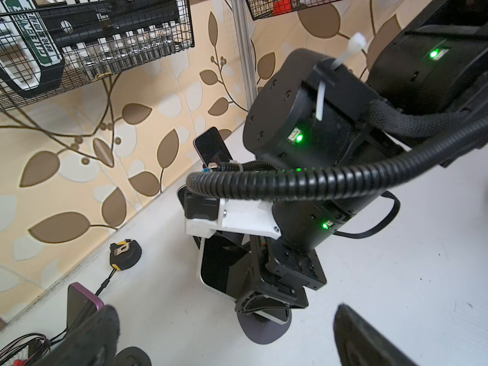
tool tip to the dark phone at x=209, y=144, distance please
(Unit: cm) 42.4 cm
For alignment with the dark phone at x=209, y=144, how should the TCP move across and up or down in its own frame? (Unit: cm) 3.4 cm to the left / 4.0 cm down
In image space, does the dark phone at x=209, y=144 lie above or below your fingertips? above
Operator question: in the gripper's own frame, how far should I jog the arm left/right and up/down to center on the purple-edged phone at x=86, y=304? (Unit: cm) 16.2 cm to the left / 13.3 cm down
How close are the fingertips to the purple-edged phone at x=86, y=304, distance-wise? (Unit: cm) 23.7 cm
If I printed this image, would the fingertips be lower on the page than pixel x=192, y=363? no
